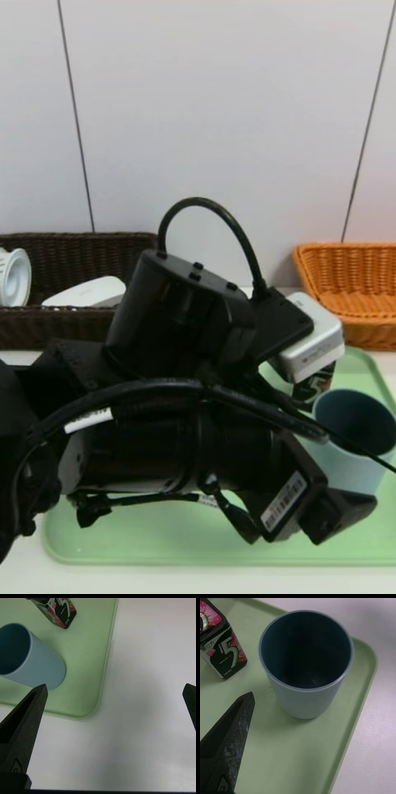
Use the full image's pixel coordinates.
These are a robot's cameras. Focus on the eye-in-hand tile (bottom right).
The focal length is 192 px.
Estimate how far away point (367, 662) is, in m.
0.264
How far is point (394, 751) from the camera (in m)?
0.229
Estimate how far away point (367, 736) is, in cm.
23.3
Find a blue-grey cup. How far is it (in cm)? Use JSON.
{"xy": [305, 663], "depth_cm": 21.9}
